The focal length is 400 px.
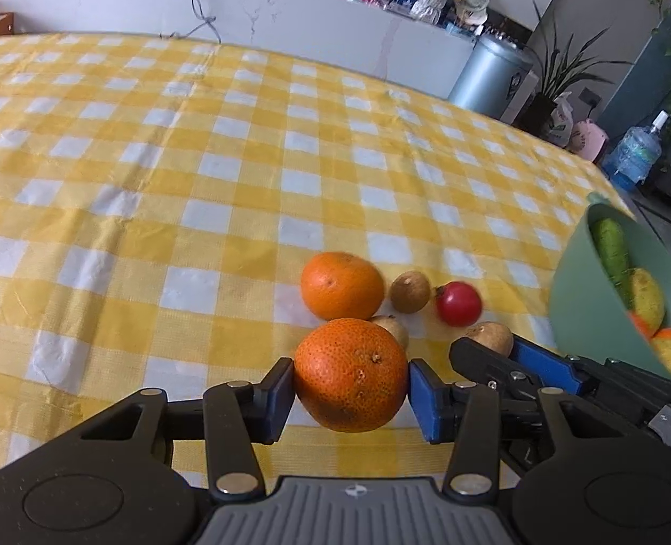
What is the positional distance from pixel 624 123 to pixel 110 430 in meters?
2.966

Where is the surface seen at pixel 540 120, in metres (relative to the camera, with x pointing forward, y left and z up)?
(1.809, -1.082, 0.812)

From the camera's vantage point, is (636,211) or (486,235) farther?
(636,211)

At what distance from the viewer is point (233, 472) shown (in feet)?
0.213

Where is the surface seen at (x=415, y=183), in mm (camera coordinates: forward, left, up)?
(347, -71, 80)

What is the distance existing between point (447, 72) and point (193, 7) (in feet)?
3.725

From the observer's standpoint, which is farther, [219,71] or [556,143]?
[556,143]

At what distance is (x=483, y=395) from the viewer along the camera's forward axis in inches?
3.73

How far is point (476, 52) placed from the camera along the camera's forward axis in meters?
1.391

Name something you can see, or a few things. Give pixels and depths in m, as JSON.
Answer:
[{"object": "bowl", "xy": [599, 312], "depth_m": 0.209}]

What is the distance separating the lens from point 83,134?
0.854ft

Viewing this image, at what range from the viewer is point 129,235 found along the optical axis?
0.218 m

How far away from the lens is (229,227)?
9.71 inches

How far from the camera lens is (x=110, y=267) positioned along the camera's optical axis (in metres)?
0.200

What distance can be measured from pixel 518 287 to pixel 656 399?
6.80 inches

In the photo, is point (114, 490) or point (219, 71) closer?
point (114, 490)

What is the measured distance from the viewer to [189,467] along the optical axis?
0.150m

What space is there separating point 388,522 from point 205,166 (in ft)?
0.899
